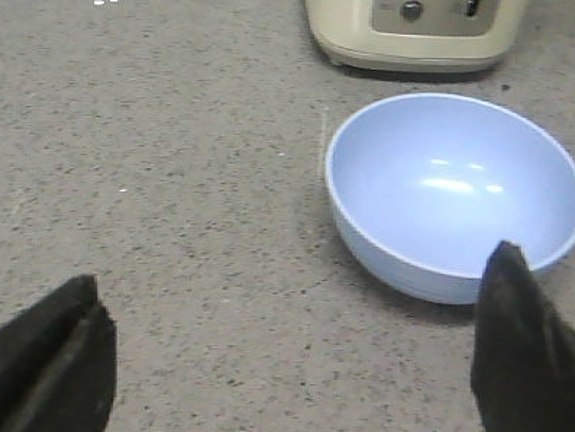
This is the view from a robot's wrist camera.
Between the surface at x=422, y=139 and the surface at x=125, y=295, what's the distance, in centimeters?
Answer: 18.4 cm
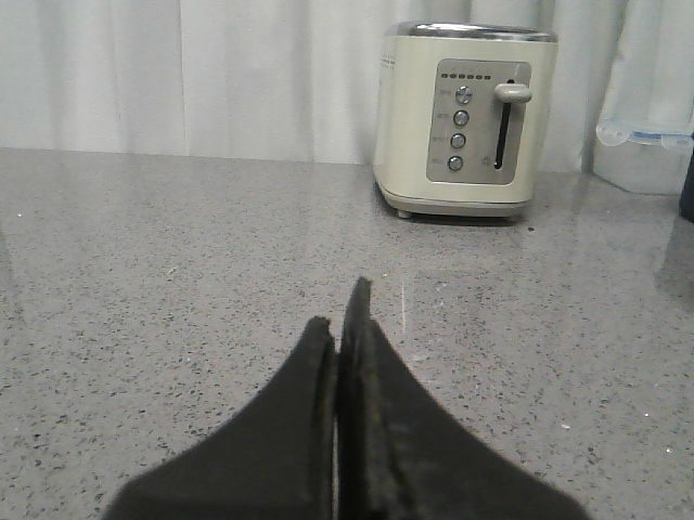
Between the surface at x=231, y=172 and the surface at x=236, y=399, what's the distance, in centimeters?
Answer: 45.6 cm
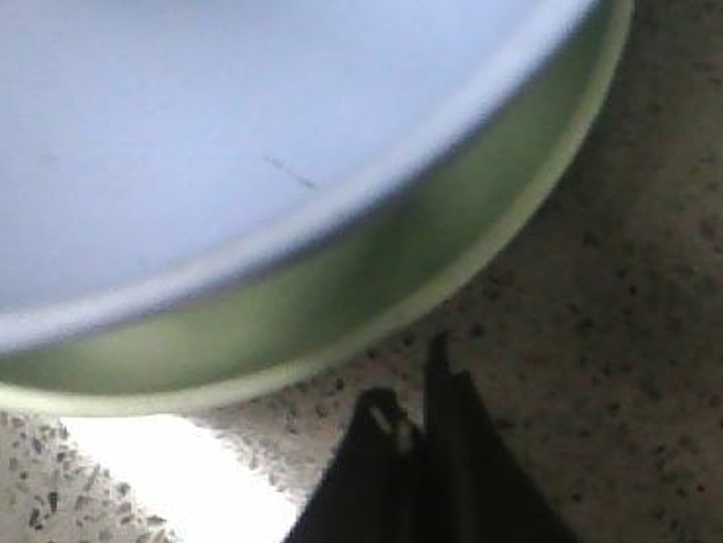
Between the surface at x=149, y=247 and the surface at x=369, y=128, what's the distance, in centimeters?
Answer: 3.1 cm
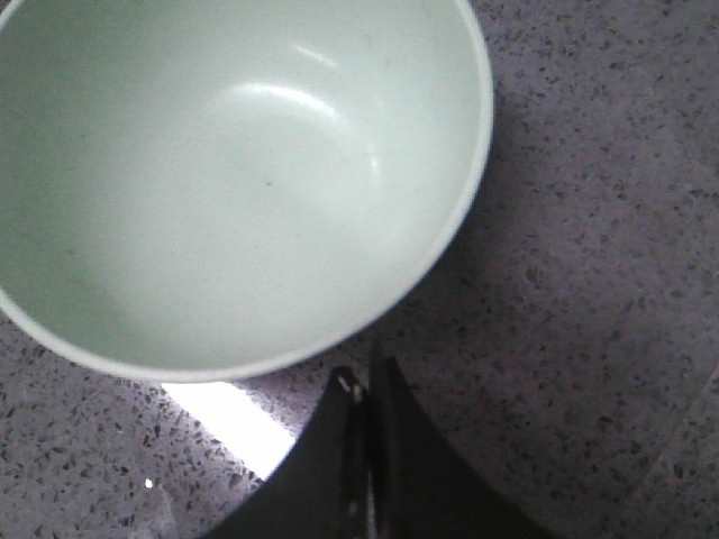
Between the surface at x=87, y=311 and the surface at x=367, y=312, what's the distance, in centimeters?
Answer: 7.5 cm
